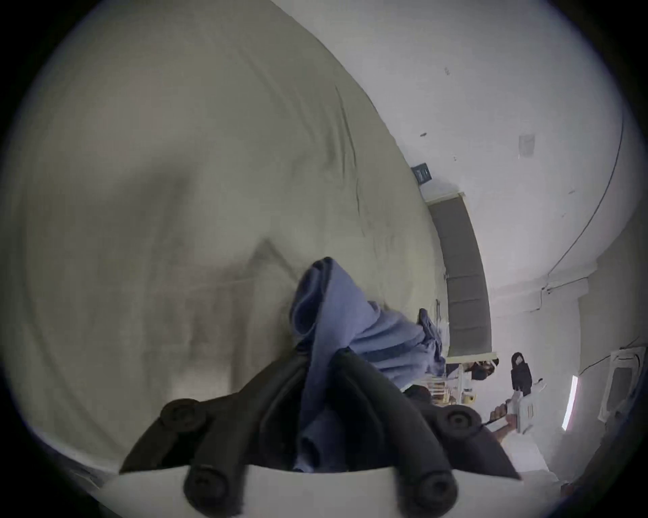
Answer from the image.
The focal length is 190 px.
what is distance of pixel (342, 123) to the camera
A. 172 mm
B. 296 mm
B

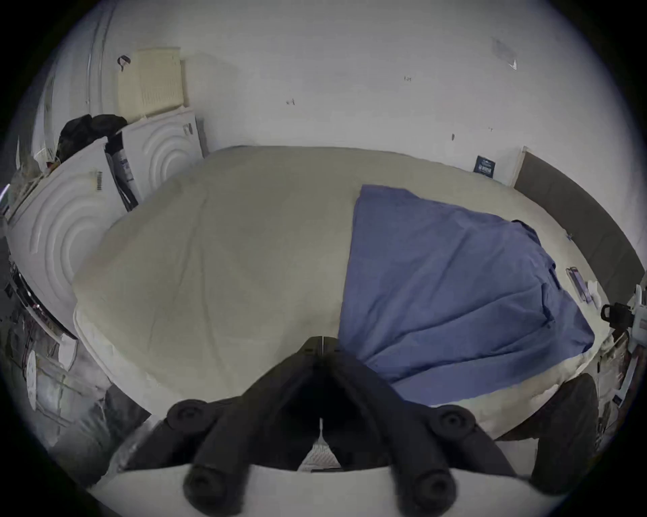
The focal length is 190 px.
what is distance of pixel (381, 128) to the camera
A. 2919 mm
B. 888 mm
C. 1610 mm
B

